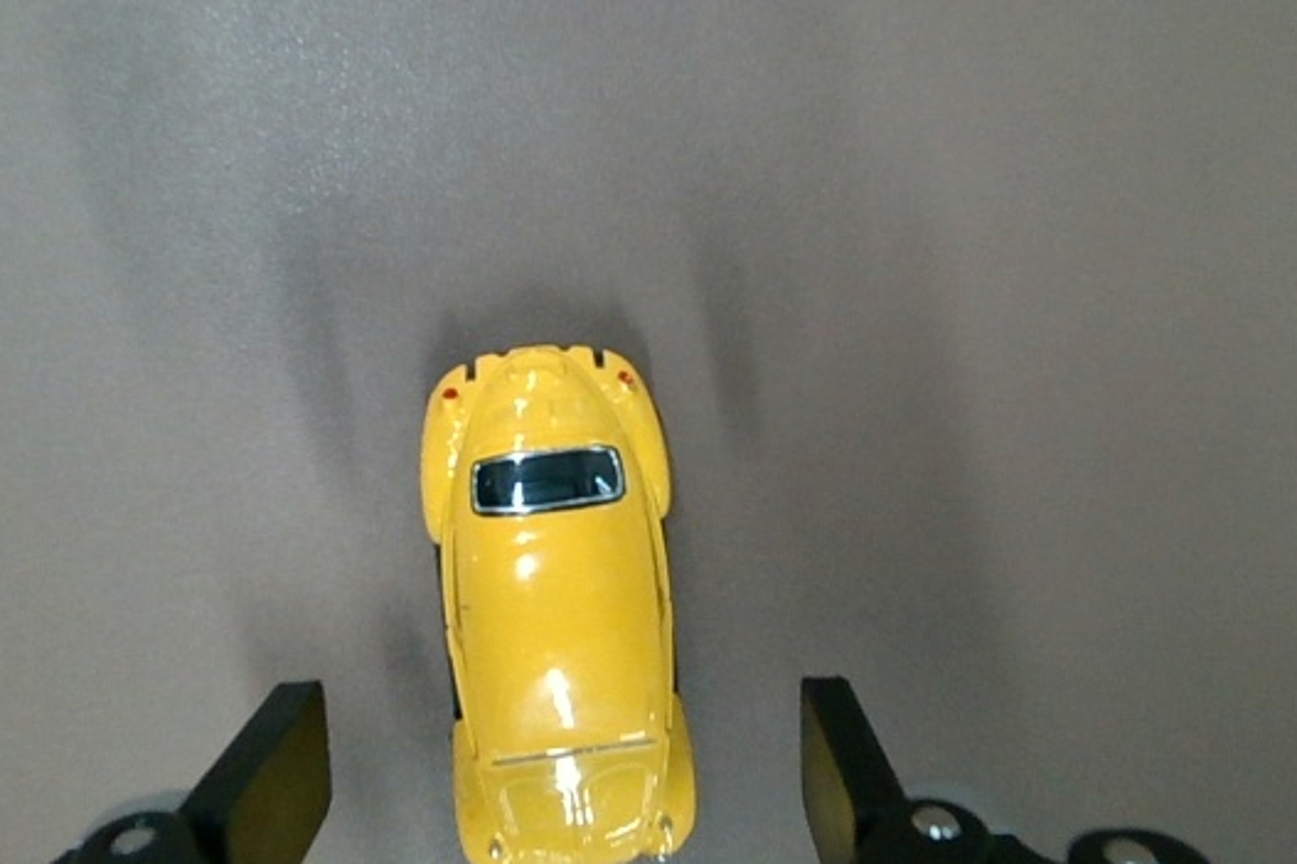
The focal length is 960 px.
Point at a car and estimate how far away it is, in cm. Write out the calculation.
Position in the image: (542, 446)
Edge pixels: (445, 621), (671, 598)
Size in the image = √((671 − 445)² + (621 − 598)²) = 227 px
Real size ≈ 4.2 cm
Depth = focal length × real size ÷ size in the image = 960 × 4.2 ÷ 227 = 17.8 cm
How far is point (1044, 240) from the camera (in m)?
0.21
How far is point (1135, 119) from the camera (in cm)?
20.7
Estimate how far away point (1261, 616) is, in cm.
22.6
